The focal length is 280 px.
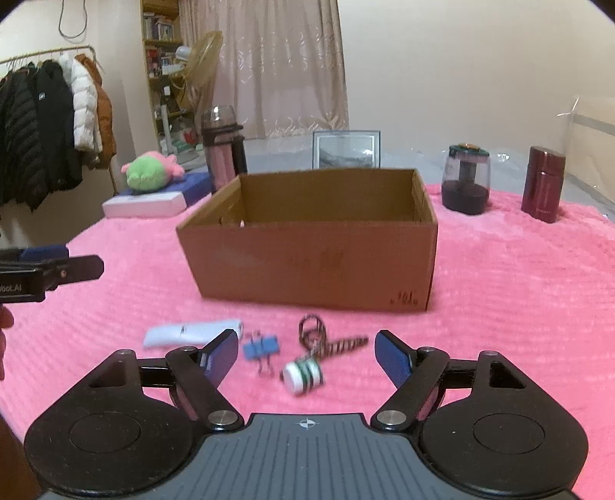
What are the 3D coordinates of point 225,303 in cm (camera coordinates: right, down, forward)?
(-12.1, 5.6, 41.5)

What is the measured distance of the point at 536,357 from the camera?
250 millimetres

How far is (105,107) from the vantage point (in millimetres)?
1038

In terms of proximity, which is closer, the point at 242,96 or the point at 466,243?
the point at 466,243

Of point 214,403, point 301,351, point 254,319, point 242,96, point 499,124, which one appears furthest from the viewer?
point 242,96

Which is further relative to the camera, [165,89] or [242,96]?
[242,96]

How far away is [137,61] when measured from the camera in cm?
137.5

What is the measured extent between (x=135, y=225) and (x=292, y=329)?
0.641 metres

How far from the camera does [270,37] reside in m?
1.643

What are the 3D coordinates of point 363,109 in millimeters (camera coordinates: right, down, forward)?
(270, -748, 1214)

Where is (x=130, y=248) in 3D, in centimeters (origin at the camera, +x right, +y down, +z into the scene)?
(-43.5, -4.3, 61.2)

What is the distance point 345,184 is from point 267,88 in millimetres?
1884

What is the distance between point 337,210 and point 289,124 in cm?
179.9

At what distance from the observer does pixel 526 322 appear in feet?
0.974

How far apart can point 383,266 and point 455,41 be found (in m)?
1.343

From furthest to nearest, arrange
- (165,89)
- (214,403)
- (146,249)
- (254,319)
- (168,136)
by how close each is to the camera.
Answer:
(168,136) > (165,89) > (146,249) > (254,319) > (214,403)

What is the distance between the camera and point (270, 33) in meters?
1.628

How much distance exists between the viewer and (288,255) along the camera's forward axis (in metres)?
0.342

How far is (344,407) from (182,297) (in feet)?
1.016

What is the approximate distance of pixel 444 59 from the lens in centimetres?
96.7

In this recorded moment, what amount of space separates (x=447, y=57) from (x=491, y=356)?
4.787ft

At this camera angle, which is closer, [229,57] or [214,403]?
[214,403]

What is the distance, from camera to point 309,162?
1.106 metres
